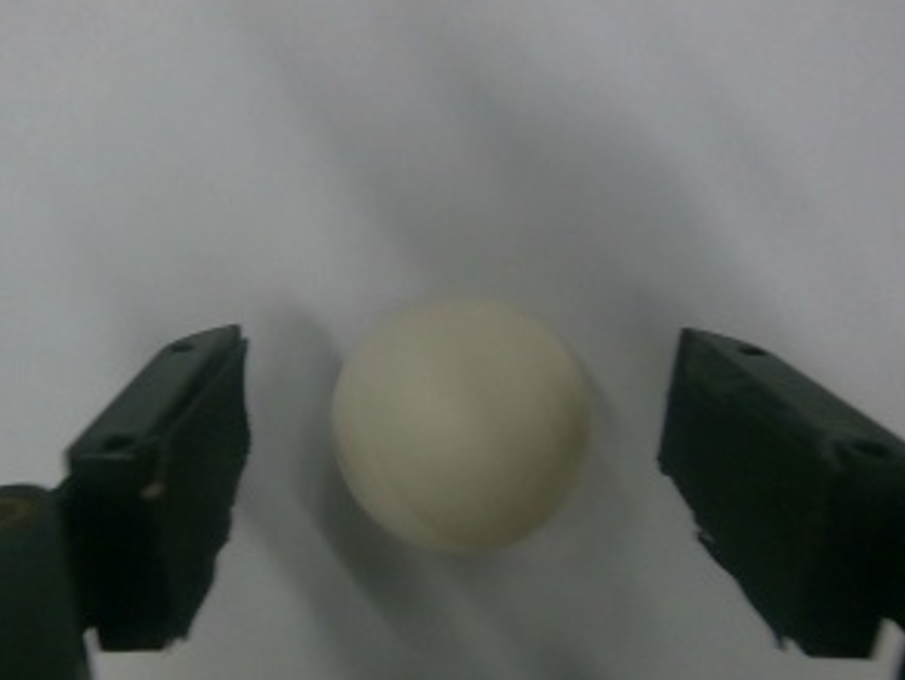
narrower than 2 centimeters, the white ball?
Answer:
No.
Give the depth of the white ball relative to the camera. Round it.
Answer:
Approx. 10 centimeters.
